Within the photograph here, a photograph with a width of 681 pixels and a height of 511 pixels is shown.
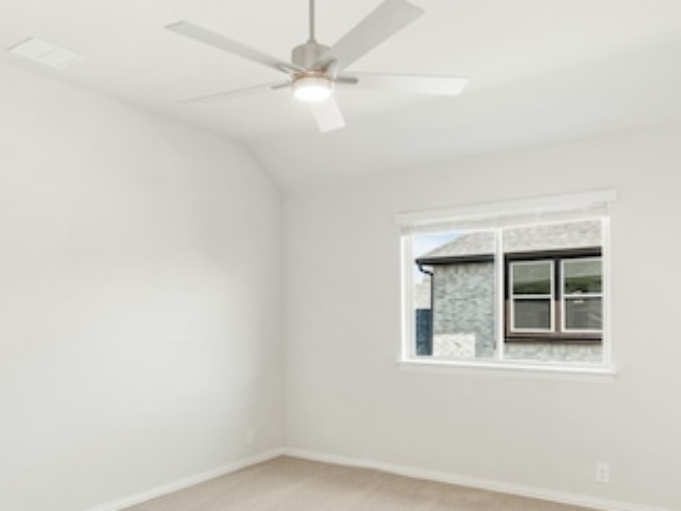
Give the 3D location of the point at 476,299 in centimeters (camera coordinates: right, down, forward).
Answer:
(104, 36, 480)

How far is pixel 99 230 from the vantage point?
3930 millimetres

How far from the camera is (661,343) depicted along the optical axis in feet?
12.7

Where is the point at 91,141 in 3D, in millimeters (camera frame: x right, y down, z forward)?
(-1584, -706, 3932)

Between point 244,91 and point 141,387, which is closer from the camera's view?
point 244,91

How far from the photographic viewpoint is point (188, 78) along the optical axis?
3.77 metres

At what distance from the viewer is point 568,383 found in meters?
4.13

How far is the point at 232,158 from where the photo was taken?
5.06m

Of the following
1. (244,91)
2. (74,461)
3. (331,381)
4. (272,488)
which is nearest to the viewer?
(244,91)

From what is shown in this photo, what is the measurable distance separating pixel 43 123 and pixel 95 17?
0.94 meters

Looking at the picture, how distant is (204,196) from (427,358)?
84.4 inches

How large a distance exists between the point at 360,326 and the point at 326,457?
1163 millimetres

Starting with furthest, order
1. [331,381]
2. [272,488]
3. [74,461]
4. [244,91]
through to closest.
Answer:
[331,381] → [272,488] → [74,461] → [244,91]

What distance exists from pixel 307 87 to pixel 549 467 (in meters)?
3.09

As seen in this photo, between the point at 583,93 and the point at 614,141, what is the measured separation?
46cm

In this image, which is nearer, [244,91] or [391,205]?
[244,91]

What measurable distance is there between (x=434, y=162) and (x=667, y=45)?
1757 millimetres

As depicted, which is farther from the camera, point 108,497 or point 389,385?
point 389,385

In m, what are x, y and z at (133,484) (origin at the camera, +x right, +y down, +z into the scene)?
(-1.40, 1.55, 3.98)

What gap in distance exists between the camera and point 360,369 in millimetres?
5030

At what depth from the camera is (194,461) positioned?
175 inches

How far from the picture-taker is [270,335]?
5301mm

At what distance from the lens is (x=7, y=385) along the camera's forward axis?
3346 mm
